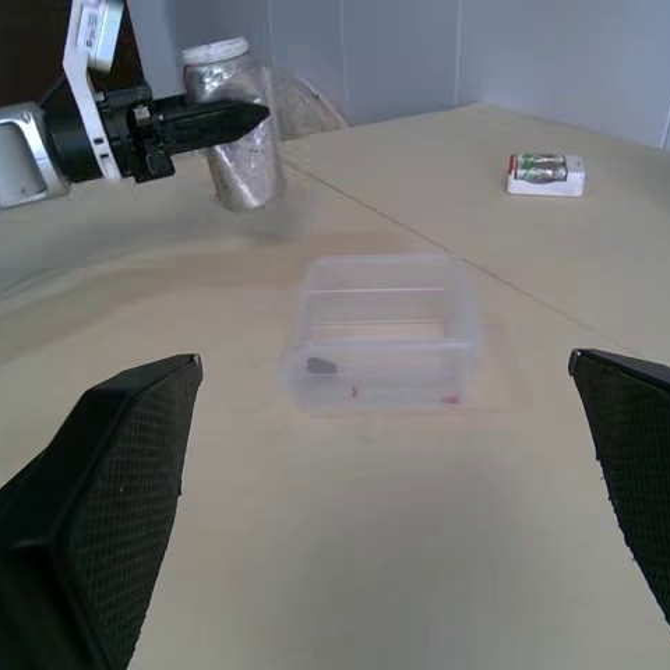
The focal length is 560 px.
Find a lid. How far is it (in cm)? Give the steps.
Position in the image: (217, 52)
Edge pixels: (182, 59), (249, 45)
Size in the image = sqrt((249 - 182)^2 + (59 - 45)^2) = 68 px
Real size: about 4.5 cm
Depth = focal length * real size / size in the image = 560 * 4.5 / 68 = 37.1 cm
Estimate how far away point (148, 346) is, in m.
0.356
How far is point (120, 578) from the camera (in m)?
0.068
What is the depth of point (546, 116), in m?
0.810
